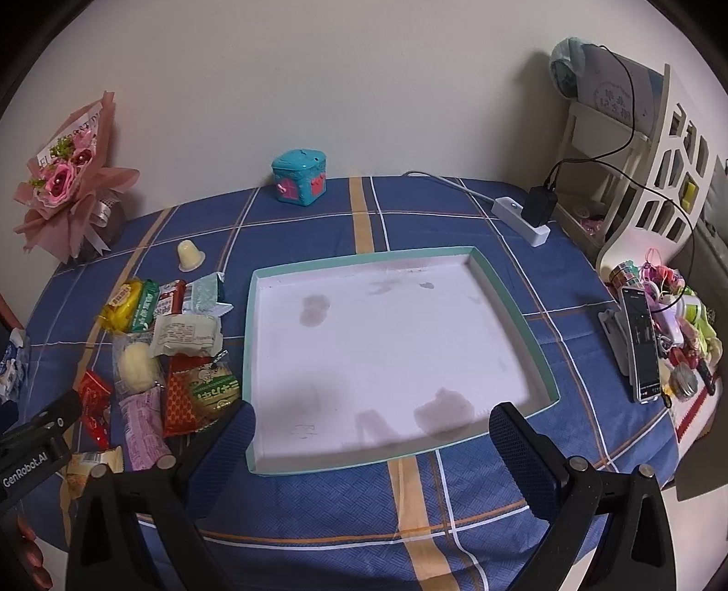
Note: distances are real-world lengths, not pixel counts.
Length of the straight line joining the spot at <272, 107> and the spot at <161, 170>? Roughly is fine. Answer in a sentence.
The estimated distance from the spot at <161, 170> to the spot at <272, 107> is 29 cm.

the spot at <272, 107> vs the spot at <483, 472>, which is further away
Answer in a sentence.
For the spot at <272, 107> versus the spot at <483, 472>, the deeper object is the spot at <272, 107>.

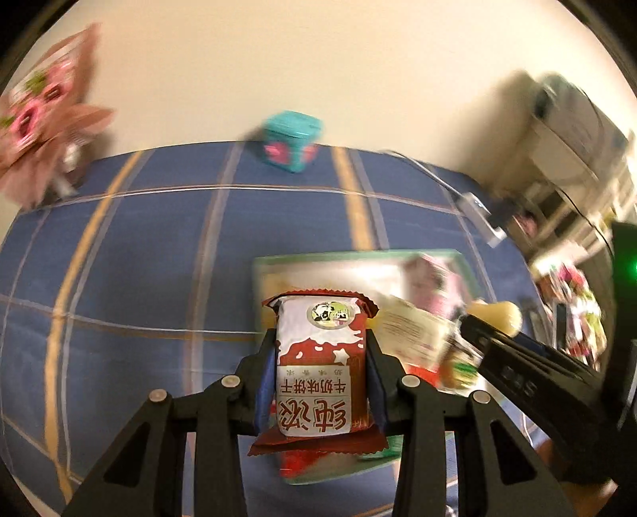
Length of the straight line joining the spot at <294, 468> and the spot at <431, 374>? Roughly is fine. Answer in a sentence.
The estimated distance from the spot at <431, 374> to the spot at <294, 468> is 16 cm.

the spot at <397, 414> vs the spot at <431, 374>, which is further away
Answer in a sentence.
For the spot at <397, 414> versus the spot at <431, 374>, the deeper object is the spot at <431, 374>.

